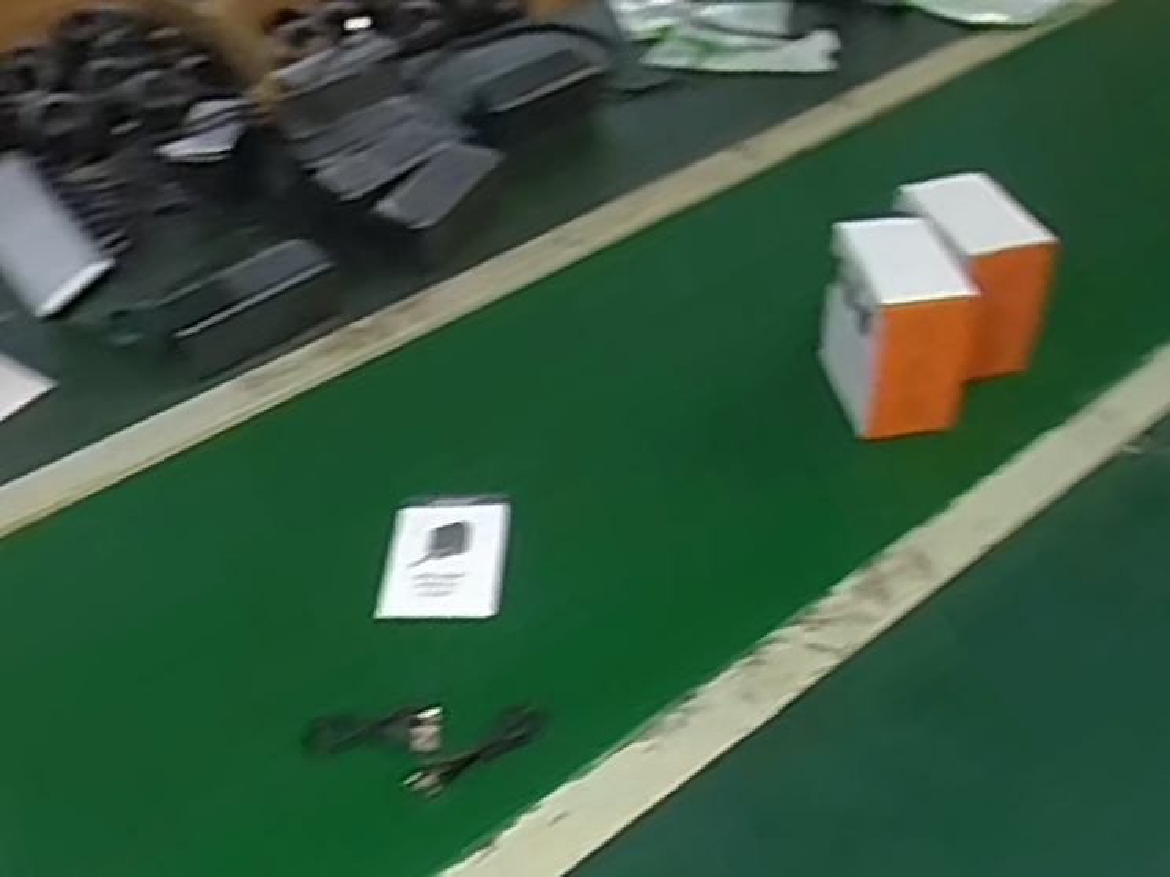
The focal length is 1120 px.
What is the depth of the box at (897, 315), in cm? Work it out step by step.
Edge pixels: (897, 217), (897, 436)
True size ≈ 15.3 cm
Size in pixels = 436 − 217 = 219 px
Depth = focal length × true size ÷ size in pixels = 1120 × 15.3 ÷ 219 = 78.2 cm
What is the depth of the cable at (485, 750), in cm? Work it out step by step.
Edge pixels: (413, 792), (540, 711)
True size ≈ 8.1 cm
Size in pixels = √((540 − 413)² + (792 − 711)²) = 151 px
Depth = focal length × true size ÷ size in pixels = 1120 × 8.1 ÷ 151 = 60.1 cm
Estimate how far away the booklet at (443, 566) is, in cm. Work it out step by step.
Edge pixels: (384, 562), (505, 562)
True size ≈ 7.9 cm
Size in pixels = 505 − 384 = 121 px
Depth = focal length × true size ÷ size in pixels = 1120 × 7.9 ÷ 121 = 73.1 cm
